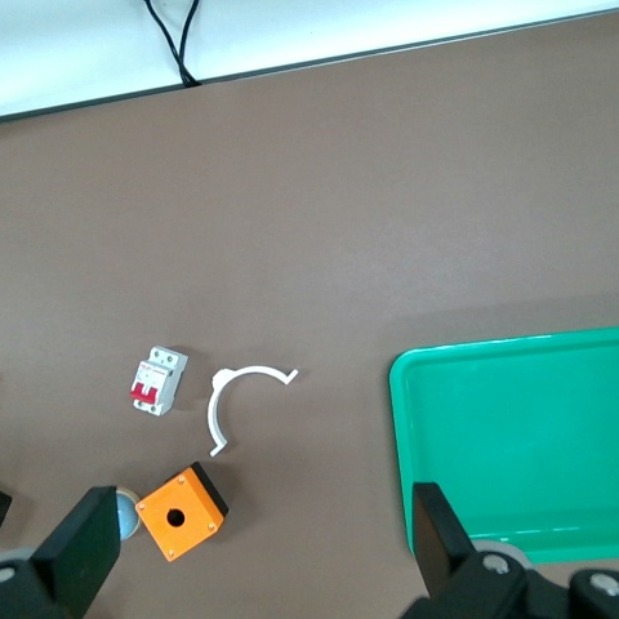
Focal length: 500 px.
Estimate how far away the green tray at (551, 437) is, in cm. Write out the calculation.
Actual size ≈ 26.8 cm
Opposite edges: (533, 335), (557, 560)
Apparent size = √((557 − 533)² + (560 − 335)²) = 226 px
Distance from the camera = focal length × actual size ÷ apparent size = 500 × 26.8 ÷ 226 = 59.3 cm
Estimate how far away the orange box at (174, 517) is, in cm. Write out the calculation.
Actual size ≈ 8.9 cm
Opposite edges: (150, 533), (216, 491)
Apparent size = √((216 − 150)² + (533 − 491)²) = 78 px
Distance from the camera = focal length × actual size ÷ apparent size = 500 × 8.9 ÷ 78 = 57.1 cm
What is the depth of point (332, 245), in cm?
64.0
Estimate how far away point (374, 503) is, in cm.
62.5
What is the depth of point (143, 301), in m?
0.660
